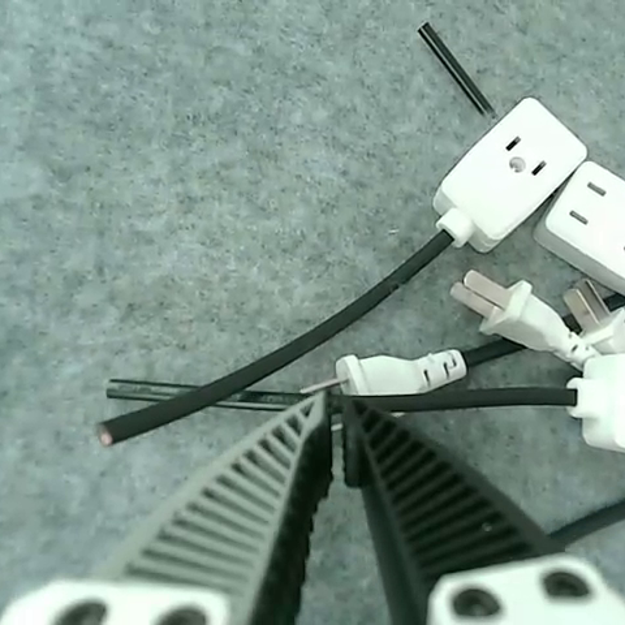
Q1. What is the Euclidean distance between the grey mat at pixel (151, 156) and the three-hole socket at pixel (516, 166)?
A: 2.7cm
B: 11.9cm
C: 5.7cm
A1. B

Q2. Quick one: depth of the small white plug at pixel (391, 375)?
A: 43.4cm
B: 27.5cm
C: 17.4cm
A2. C

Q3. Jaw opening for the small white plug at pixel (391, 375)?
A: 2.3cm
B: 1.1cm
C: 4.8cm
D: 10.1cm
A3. B

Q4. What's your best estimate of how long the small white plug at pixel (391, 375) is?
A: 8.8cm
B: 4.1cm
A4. B

